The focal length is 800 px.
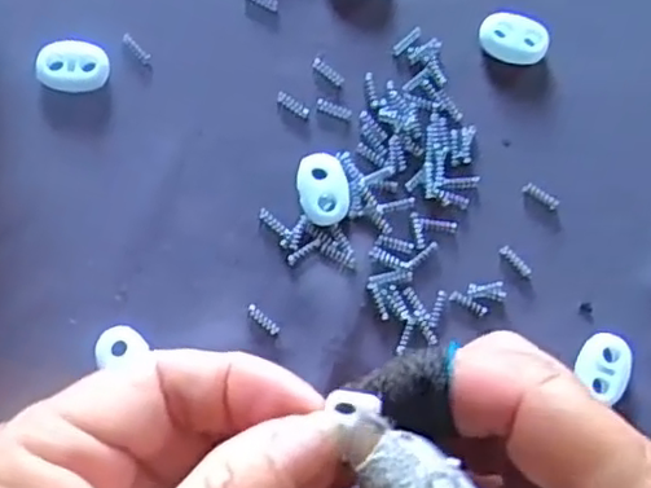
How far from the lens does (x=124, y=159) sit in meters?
0.25

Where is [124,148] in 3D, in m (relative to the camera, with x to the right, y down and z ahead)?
(-0.064, -0.030, 0.249)

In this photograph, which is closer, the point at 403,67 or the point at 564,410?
the point at 564,410

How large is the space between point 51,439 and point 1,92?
0.12 meters

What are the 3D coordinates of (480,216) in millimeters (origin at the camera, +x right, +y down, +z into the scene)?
(49, -9, 258)

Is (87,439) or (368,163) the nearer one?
(87,439)

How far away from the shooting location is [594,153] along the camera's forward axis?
26.6 centimetres

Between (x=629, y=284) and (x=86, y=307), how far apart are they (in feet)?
0.56

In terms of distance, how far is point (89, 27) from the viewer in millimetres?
253

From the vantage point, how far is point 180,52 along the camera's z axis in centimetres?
25.7

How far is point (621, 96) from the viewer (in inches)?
10.66

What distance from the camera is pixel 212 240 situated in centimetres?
24.5

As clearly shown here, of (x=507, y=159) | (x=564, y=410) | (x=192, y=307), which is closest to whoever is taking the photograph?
(x=564, y=410)

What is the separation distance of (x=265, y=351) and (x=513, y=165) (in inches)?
3.97

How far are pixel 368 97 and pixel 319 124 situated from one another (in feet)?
0.06

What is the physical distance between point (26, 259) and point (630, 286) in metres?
0.19

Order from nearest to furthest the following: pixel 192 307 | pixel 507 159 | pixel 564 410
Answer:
pixel 564 410 → pixel 192 307 → pixel 507 159

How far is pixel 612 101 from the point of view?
0.885 ft

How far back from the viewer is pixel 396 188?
10.02 inches

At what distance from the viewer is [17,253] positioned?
0.777ft

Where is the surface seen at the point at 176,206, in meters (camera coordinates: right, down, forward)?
(-0.047, -0.012, 0.246)

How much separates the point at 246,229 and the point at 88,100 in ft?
0.22
